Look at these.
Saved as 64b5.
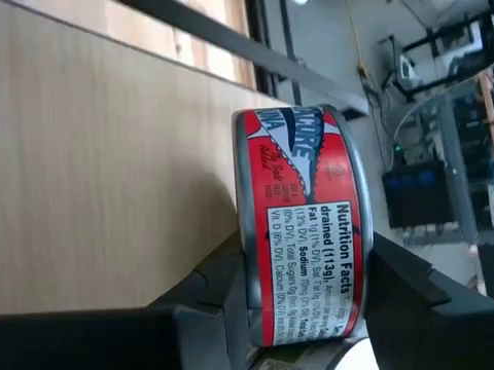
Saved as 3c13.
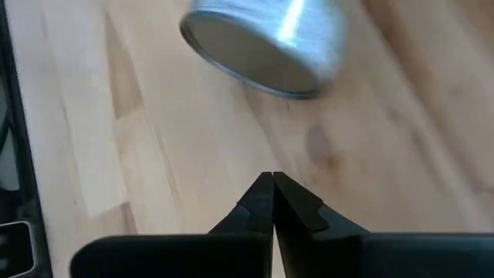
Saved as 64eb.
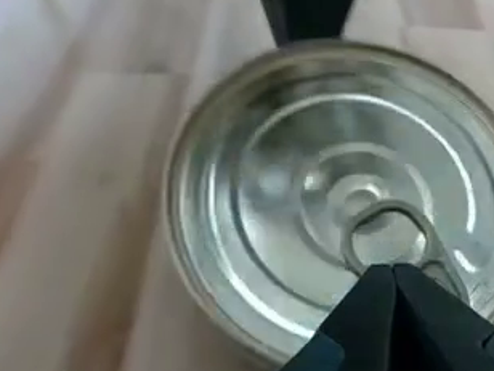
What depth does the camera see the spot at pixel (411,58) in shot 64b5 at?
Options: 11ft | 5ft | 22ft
11ft
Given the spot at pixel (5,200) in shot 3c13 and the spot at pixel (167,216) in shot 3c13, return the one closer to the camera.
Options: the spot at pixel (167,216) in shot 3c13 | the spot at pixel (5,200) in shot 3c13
the spot at pixel (167,216) in shot 3c13
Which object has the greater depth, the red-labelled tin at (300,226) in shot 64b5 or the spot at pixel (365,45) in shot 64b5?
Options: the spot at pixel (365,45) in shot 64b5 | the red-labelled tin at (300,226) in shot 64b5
the spot at pixel (365,45) in shot 64b5
